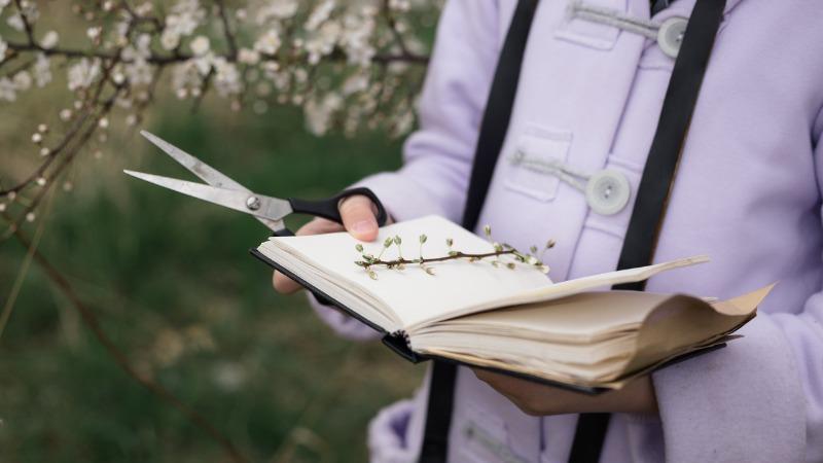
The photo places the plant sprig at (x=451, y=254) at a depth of 71.5 cm.
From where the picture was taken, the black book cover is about 64.1 cm away.
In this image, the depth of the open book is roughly 63.8 cm.
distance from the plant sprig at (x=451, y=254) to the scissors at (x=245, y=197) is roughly 14.1 cm
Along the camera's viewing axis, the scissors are 74.4 cm out.
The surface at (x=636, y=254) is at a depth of 72.6 cm.
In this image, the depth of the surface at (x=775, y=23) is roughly 70.6 cm.
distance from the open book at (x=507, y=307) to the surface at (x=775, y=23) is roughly 25.0 cm
